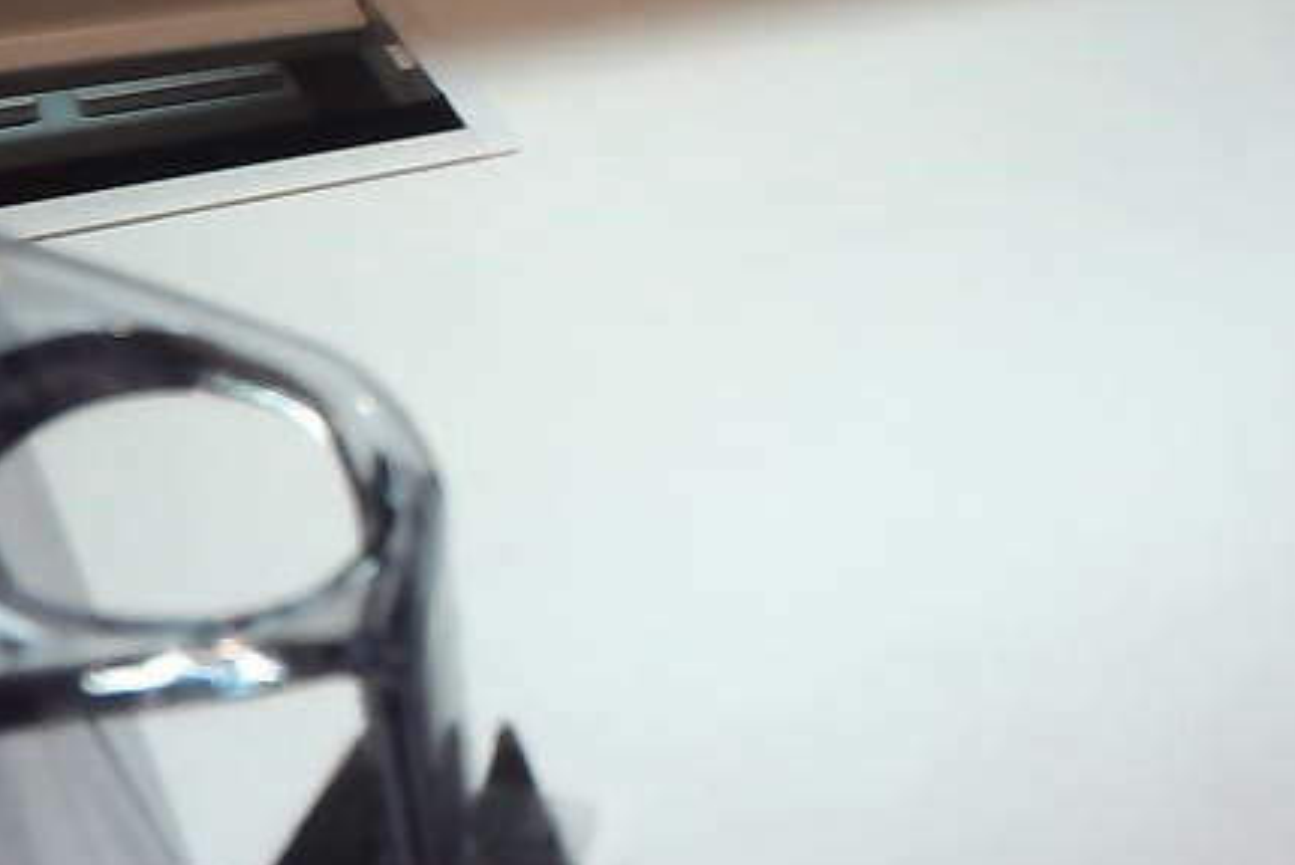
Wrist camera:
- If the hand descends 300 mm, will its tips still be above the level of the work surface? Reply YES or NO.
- NO.
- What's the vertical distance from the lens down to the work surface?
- It's 233 mm up.
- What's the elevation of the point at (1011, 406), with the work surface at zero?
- Its height is 0 mm.
